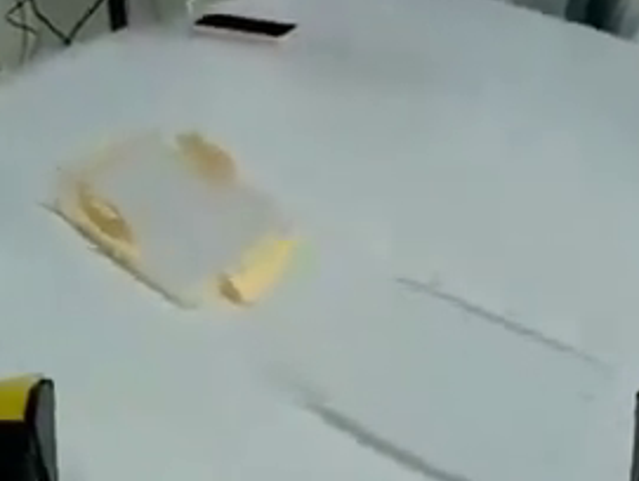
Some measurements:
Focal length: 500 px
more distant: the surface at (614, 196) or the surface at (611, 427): The surface at (614, 196).
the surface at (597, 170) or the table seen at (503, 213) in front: The table seen at (503, 213).
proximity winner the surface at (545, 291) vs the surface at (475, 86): The surface at (545, 291).
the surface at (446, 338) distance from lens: 278 millimetres.
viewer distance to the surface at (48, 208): 339 millimetres.
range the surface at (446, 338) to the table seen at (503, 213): 142 millimetres.
